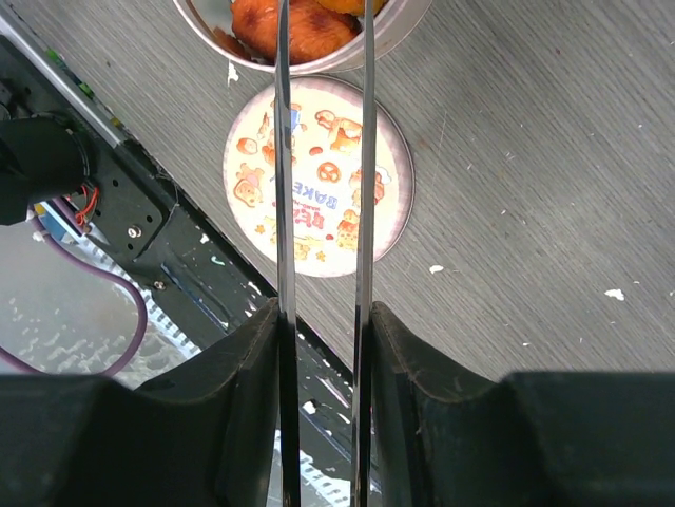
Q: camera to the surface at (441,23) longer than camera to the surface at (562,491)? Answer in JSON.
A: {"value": true}
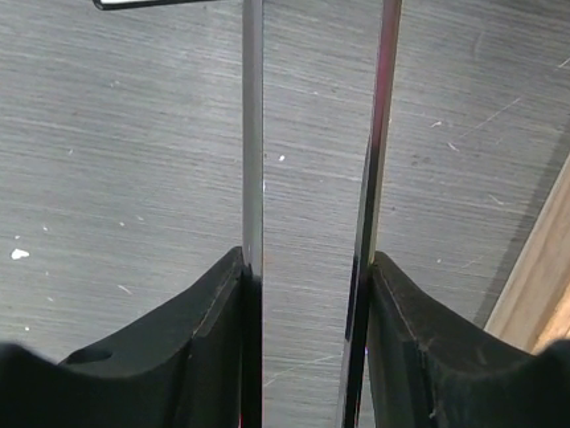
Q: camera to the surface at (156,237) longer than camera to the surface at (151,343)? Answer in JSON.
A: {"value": true}
